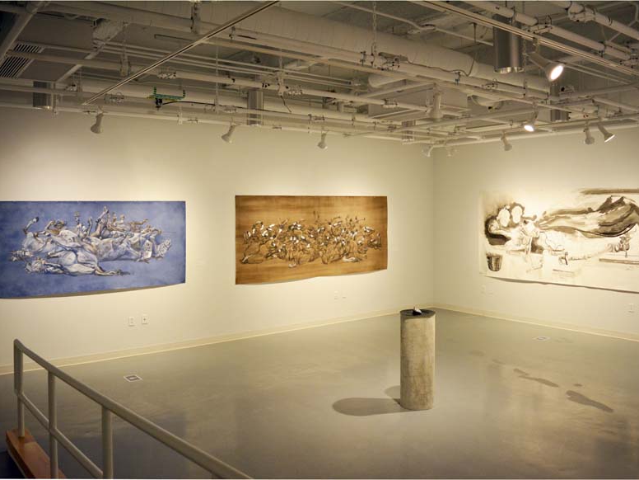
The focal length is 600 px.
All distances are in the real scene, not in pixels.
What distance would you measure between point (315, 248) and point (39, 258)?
447 cm

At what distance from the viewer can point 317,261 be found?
10531mm

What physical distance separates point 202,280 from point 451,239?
533 centimetres

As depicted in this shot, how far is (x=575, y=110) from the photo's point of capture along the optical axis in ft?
24.5

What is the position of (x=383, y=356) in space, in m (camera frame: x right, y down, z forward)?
(0.89, 1.62, 8.32)

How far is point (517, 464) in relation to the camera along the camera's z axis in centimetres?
481

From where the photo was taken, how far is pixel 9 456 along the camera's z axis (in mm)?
5069

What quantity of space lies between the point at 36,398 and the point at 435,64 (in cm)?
565

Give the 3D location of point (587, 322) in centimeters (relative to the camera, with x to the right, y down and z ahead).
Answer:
(442, 137, 986)

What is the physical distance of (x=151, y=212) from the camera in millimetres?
8659

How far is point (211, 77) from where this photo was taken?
598cm

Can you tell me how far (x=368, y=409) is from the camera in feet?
20.2

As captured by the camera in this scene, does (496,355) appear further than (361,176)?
No

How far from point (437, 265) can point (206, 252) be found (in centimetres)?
523

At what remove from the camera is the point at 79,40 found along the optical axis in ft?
16.7

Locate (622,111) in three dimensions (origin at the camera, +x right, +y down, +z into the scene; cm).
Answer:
(413, -175, 815)

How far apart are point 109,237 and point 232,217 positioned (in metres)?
1.97

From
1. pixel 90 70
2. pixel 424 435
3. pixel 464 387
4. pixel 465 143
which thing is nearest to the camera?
pixel 424 435

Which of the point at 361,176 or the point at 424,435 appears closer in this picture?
the point at 424,435

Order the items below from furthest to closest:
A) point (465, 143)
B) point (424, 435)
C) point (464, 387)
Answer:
point (465, 143)
point (464, 387)
point (424, 435)

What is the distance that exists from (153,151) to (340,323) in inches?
174

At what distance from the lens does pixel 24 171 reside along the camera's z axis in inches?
303

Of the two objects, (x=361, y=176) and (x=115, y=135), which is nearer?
(x=115, y=135)
